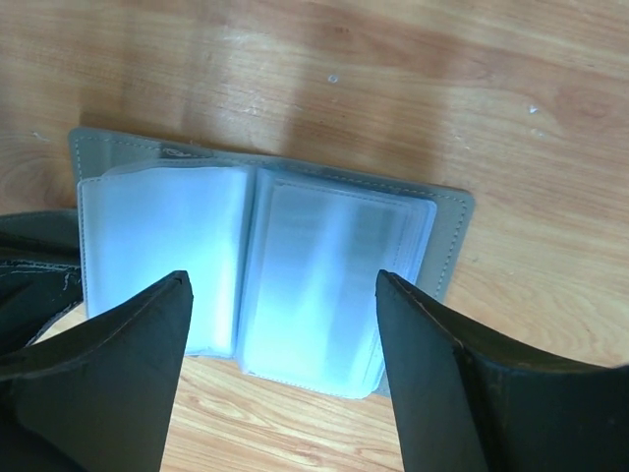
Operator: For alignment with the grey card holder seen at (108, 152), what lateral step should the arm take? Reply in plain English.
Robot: Roughly 0.065 m left for the grey card holder.
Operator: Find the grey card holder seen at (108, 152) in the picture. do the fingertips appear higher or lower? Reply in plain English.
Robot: The fingertips are lower in the picture.
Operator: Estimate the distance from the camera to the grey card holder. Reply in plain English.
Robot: Roughly 0.170 m from the viewpoint.
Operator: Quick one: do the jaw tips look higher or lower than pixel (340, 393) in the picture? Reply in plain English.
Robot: The jaw tips are higher in the picture.
